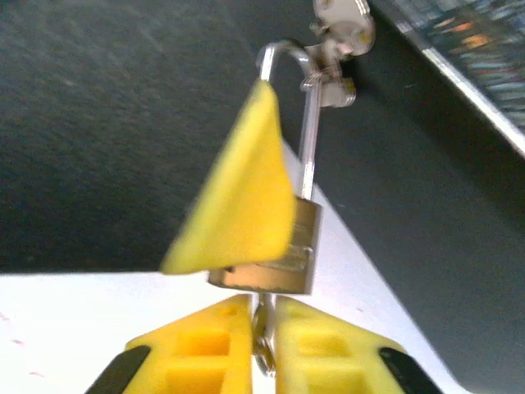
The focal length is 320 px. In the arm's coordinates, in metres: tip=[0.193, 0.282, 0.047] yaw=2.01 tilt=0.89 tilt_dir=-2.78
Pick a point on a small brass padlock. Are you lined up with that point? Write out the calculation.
Small brass padlock: at (301, 238)
Where the gripper would land, going straight down: (265, 312)
Error right in the image ≈ 0.008 m
Error up in the image ≈ 0.016 m
Image right, in the arm's axes = (cos(yaw), sin(yaw)) = (cos(2.01), sin(2.01)) = (-0.425, 0.905)
Image up, in the arm's axes = (-sin(yaw), cos(yaw)) = (-0.905, -0.425)
Move = error right × image right + error up × image up = 0.008 × (-0.425, 0.905) + 0.016 × (-0.905, -0.425) = (-0.018, 0.000) m
New position = tip + move = (0.193, 0.282) + (-0.018, 0.000) = (0.175, 0.282) m
Length of the move = √((-0.018)² + 0.000²) = 0.018 m
Lined up (within 0.02 m)? 0.018 < 0.02, so yes
